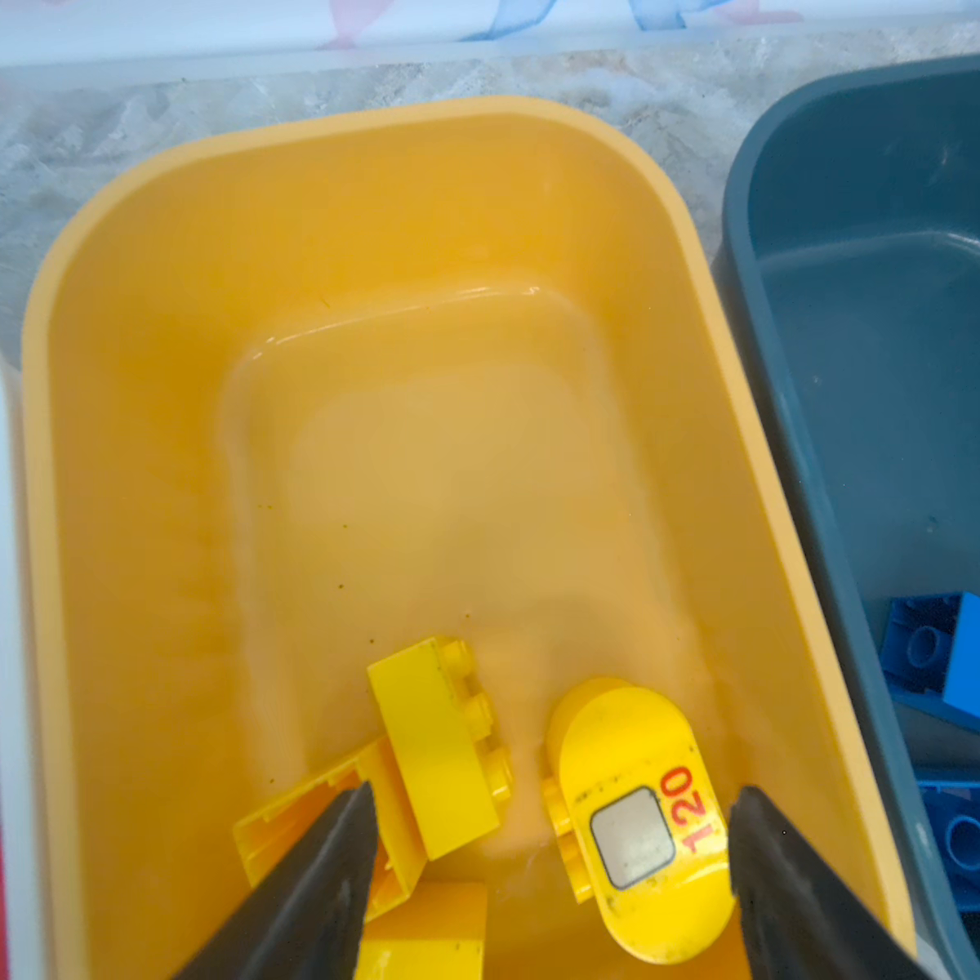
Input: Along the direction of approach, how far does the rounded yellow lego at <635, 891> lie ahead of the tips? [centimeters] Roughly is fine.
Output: 2 centimeters
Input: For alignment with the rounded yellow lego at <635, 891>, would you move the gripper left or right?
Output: right
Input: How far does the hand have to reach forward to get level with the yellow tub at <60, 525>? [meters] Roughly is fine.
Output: 0.04 meters
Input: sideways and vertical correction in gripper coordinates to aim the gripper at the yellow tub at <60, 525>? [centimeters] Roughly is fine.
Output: left by 10 centimeters, up by 3 centimeters
